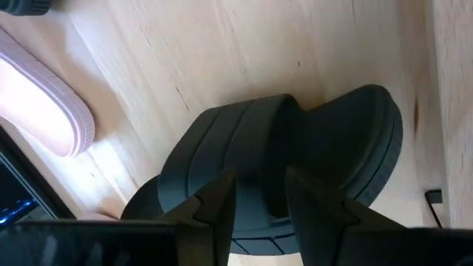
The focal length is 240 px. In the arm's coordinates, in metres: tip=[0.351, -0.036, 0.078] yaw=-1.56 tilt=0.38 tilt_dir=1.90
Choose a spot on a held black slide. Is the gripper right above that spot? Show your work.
Held black slide: at (318, 148)
Going straight down, the gripper lands at: (260, 177)
Error right in the picture ~ 0.022 m
Error up in the picture ~ 0.008 m
Picture right, in the arm's axes = (cos(yaw), sin(yaw)) = (cos(-1.56), sin(-1.56)) = (0.011, -1.000)
Picture up, in the arm's axes = (-sin(yaw), cos(yaw)) = (1.000, 0.011)
Move = error right * picture right + error up * picture up = 0.022 * (0.011, -1.000) + 0.008 * (1.000, 0.011) = (0.008, -0.022) m
New position = tip + move = (0.351, -0.036) + (0.008, -0.022) = (0.359, -0.058) m
Length of the move = sqrt(0.008**2 + (-0.022)**2) = 0.023 m
Lined up (within 0.02 m)? 0.023 >= 0.02, so no
